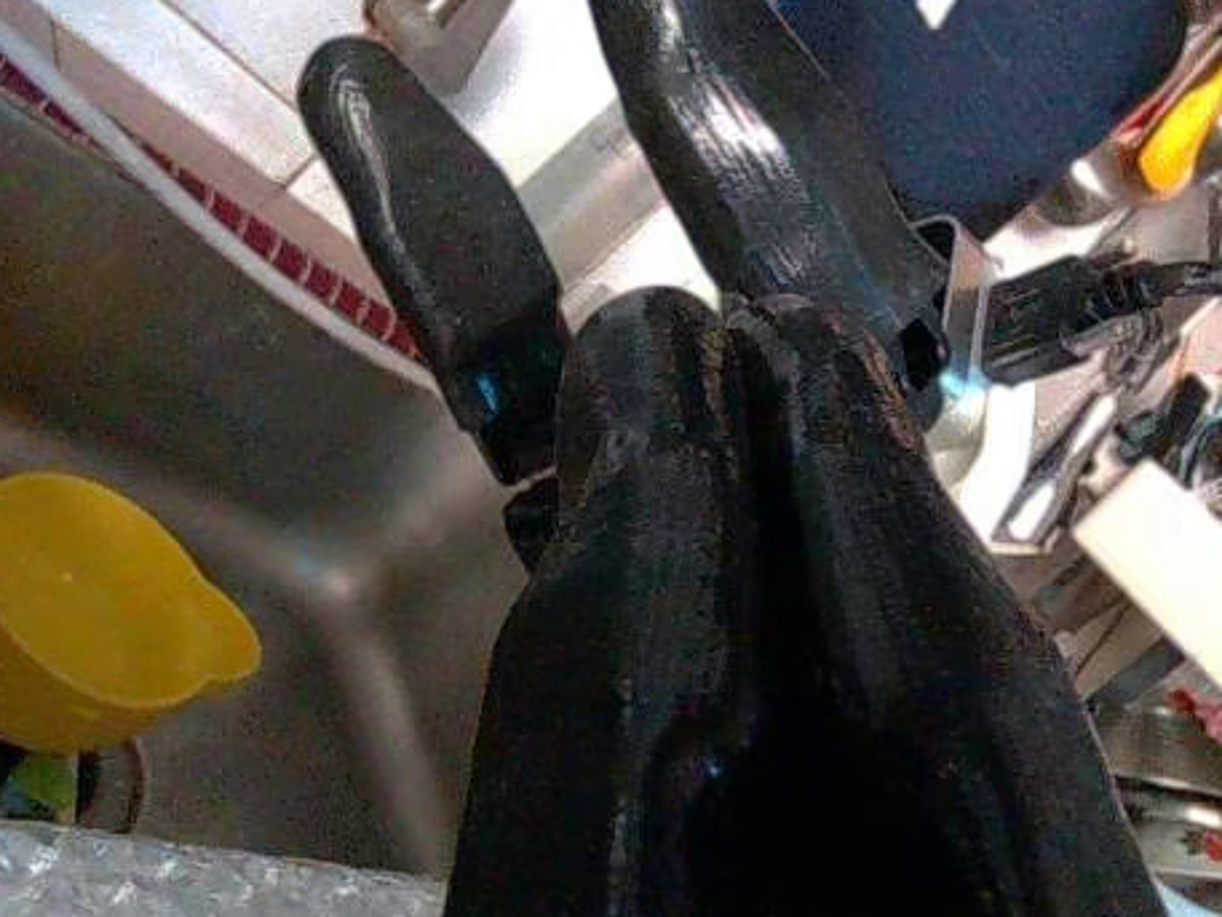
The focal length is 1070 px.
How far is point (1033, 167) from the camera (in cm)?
63.3
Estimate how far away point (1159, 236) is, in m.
0.841
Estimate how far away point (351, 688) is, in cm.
54.7
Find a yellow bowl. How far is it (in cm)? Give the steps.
Location: (70, 624)
Edge pixels: (3, 479), (133, 734)
Size in pixels = √((133 − 3)² + (734 − 479)²) = 286 px
Physical size ≈ 10.4 cm
Depth = focal length × physical size / size in pixels = 1070 × 10.4 / 286 = 38.9 cm
